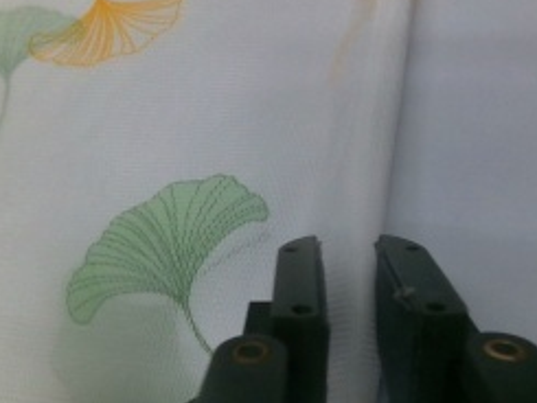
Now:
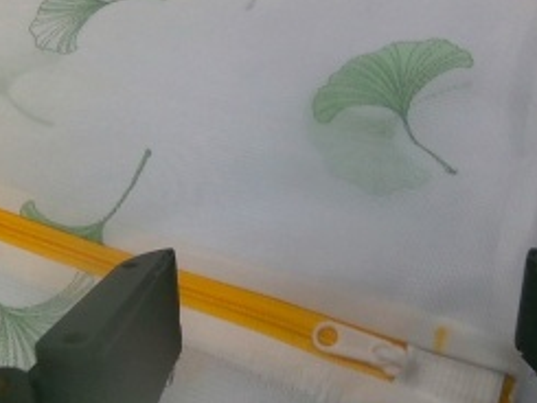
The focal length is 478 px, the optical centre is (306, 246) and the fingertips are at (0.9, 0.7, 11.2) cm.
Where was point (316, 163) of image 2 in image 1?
[71, 394]
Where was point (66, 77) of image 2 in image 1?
out of view
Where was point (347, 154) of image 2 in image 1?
[112, 370]
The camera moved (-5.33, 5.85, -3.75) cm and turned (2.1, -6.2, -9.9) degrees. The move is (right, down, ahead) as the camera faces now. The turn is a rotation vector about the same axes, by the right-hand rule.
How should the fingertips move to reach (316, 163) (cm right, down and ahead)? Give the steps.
Same point in image 1: (71, 394)
Lens distortion: small
Corrected for the turn = (71, 394) rotated by (-2.1, 6.2, 9.9) degrees = (108, 369)
Disparity in x = 108 − 316 = -208 px
Pixels from centre = 108 − 306 = -198 px
Depth = (focal length × move right − pixels from centre × move ahead) ÷ disparity = (478 × (-5.33) − (-198) × (-3.75)) ÷ (-208) = (-2547.74 − 742.5) ÷ (-208) = -3290.24 ÷ (-208) = 15.8 cm
Right of the camera = (x − centre x) × depth ÷ focal length = (316 − 306) × 15.8 ÷ 478 = 0.3 cm
Down from the camera = (y − centre y) × depth ÷ focal length = (163 − 246) × 15.8 ÷ 478 = -2.7 cm
Offset = (right, down, depth) − fingertips = (0.3, -2.7, 15.8) − (0.9, 0.7, 11.2) = (-0.6, -3.4, 4.6) cm
Between the fingers? no
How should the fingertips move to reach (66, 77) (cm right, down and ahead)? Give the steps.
Same point in image 1: out of view, so can't triangulate
Depth ≈ 19.4 cm
Right of the camera = (x − centre x) × depth ÷ focal length = (66 − 306) × 19.4 ÷ 478 = -9.7 cm
Down from the camera = (y − centre y) × depth ÷ focal length = (77 − 246) × 19.4 ÷ 478 = -6.9 cm
Offset = (right, down, depth) − fingertips = (-9.7, -6.9, 19.4) − (0.9, 0.7, 11.2) = (-10.6, -7.6, 8.2) cm
Between the fingers? no
